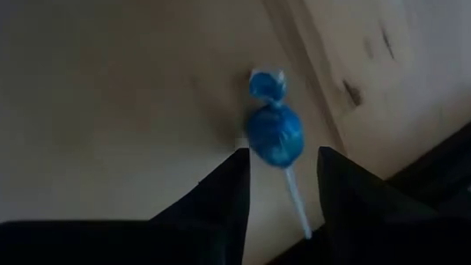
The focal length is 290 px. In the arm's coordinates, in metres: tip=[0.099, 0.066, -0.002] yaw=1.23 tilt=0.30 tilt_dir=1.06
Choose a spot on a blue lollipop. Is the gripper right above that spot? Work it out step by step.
Blue lollipop: pixel (273, 127)
Where the gripper would land: (278, 156)
Error right in the picture ≈ -0.002 m
Error up in the picture ≈ 0.012 m
Picture right, in the arm's axes = (cos(yaw), sin(yaw)) = (cos(1.23), sin(1.23)) = (0.334, 0.942)
Picture up, in the arm's axes = (-sin(yaw), cos(yaw)) = (-0.942, 0.334)
Move = error right × picture right + error up × picture up = -0.002 × (0.334, 0.942) + 0.012 × (-0.942, 0.334) = (-0.012, 0.002) m
Goal = tip + move = (0.099, 0.066) + (-0.012, 0.002) = (0.087, 0.068) m
Length of the move = √((-0.012)² + 0.002²) = 0.012 m
Lined up (within 0.02 m)? 0.012 < 0.02, so yes
